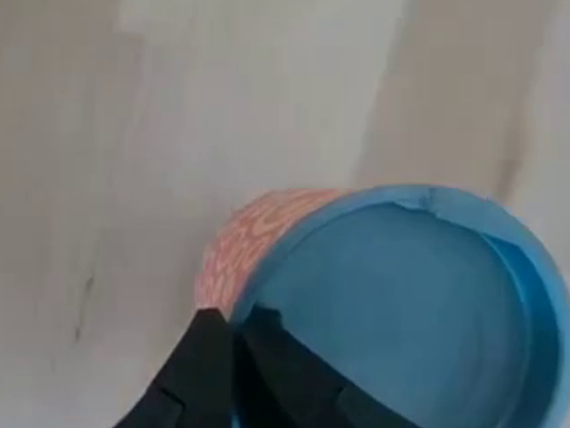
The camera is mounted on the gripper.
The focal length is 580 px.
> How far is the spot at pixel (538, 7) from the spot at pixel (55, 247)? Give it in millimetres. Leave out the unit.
188
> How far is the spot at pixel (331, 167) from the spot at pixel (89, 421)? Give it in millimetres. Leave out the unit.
119
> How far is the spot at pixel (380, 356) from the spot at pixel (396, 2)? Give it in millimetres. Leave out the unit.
138
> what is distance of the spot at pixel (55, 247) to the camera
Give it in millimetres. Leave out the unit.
185
